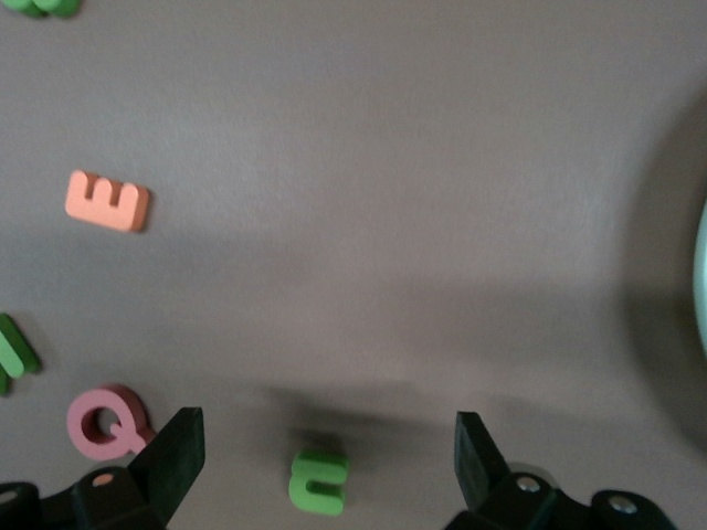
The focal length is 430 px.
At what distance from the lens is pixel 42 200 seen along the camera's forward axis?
0.625 ft

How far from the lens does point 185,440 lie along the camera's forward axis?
13.5 cm

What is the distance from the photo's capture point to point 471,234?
0.176 meters

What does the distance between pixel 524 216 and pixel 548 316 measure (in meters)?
0.042

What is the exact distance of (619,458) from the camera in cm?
17.7

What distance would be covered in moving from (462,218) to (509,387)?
7.4cm

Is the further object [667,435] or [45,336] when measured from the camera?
[45,336]

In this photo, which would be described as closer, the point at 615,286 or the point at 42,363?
the point at 615,286

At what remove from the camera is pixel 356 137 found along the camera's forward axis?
0.177m

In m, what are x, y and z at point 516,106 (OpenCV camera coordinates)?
(0.064, -0.066, 0.171)

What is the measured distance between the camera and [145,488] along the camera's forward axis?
113 mm

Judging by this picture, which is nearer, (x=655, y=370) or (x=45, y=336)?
(x=655, y=370)

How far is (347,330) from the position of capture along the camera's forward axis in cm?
18.3

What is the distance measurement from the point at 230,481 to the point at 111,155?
0.509 ft

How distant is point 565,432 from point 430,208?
0.110 metres

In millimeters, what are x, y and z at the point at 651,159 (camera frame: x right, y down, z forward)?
(116, -44, 168)

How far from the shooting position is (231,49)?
0.586ft

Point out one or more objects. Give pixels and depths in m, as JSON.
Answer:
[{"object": "green letter", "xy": [318, 481], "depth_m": 0.188}]
